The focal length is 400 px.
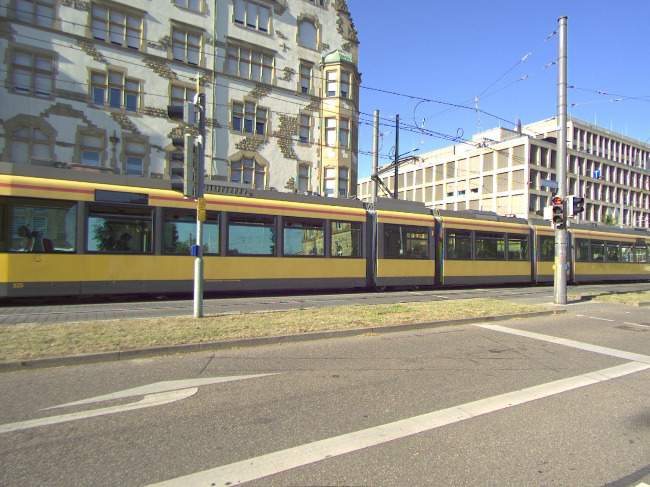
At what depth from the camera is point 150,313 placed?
845cm

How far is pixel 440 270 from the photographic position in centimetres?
1648

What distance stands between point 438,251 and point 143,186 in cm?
1120

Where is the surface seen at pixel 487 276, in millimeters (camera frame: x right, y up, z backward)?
(7371, -1444, -18023)

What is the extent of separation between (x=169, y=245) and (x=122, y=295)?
6.73ft

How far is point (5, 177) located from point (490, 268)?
1751 centimetres

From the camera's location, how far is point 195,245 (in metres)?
7.48

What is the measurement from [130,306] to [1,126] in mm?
17715

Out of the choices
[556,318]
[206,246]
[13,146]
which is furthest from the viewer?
[13,146]

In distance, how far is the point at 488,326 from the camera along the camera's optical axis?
775 centimetres

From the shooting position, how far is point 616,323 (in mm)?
8493

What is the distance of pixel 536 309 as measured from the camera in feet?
31.8

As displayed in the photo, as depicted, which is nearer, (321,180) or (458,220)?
(458,220)

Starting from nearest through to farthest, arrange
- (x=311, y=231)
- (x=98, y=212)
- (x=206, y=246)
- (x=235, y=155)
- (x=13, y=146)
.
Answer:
(x=98, y=212) < (x=206, y=246) < (x=311, y=231) < (x=13, y=146) < (x=235, y=155)

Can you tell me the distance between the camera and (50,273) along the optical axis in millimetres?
9660

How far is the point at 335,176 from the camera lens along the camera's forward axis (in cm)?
2974

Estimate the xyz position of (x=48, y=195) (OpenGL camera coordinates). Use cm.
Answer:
(-664, 112, -969)

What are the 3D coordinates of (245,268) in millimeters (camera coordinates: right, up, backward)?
(-2394, -712, -12157)

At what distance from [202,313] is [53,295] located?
5123 mm

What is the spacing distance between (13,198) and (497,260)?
17.7m

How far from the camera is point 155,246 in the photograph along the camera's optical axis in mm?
13231

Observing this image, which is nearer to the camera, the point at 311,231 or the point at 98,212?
the point at 98,212

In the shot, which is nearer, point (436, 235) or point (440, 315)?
point (440, 315)
